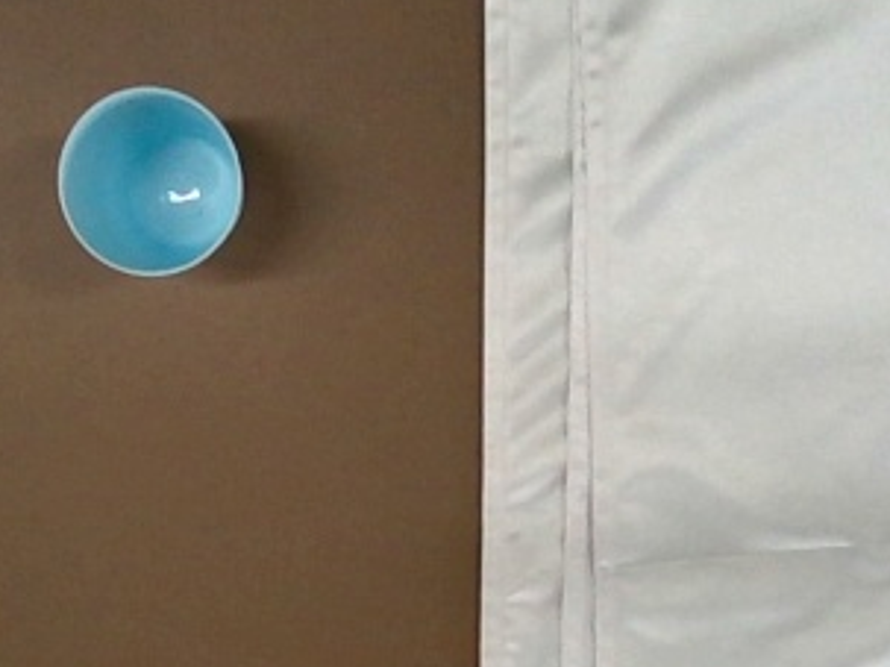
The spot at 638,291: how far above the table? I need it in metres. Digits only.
0.000
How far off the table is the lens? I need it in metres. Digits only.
0.565
